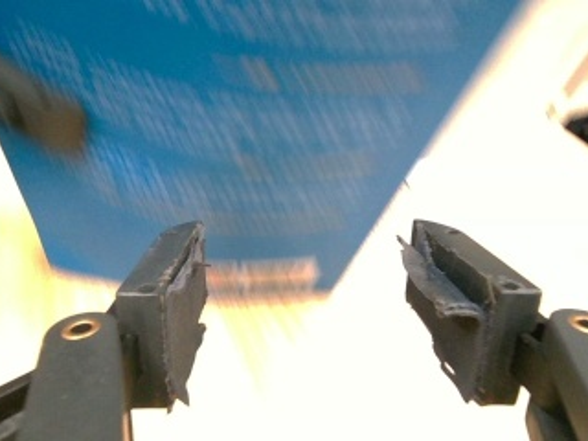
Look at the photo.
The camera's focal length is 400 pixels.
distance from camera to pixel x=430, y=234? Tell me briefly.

Roughly 3.8 inches from the viewpoint.

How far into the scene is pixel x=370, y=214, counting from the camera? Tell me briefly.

7.5 inches from the camera.

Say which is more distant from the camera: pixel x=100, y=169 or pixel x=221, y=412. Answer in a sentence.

That would be pixel x=221, y=412.

